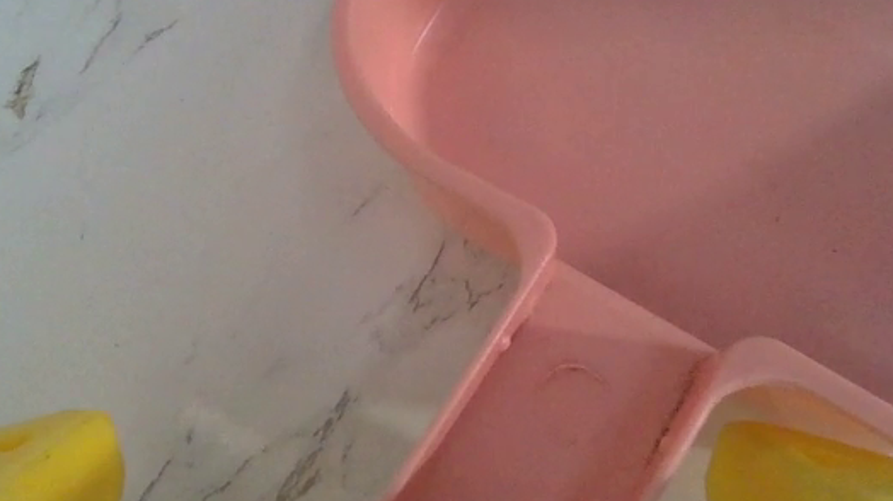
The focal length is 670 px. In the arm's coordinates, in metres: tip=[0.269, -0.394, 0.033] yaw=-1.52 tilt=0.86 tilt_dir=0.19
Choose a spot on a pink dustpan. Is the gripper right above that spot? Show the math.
Pink dustpan: at (658, 63)
Going straight down, the gripper lands at: (428, 455)
Offset right in the picture ≈ 0.045 m
Offset up in the picture ≈ 0.073 m
Picture right, in the arm's axes = (cos(yaw), sin(yaw)) = (cos(-1.52), sin(-1.52)) = (0.051, -0.999)
Picture up, in the arm's axes = (-sin(yaw), cos(yaw)) = (0.999, 0.051)
Move = offset right · picture right + offset up · picture up = 0.045 · (0.051, -0.999) + 0.073 · (0.999, 0.051) = (0.075, -0.041) m
Goal = tip + move = (0.269, -0.394) + (0.075, -0.041) = (0.344, -0.435) m
Length of the move = √(0.075² + (-0.041)²) = 0.085 m
Lined up (within 0.02 m)? 0.085 ≥ 0.02, so no
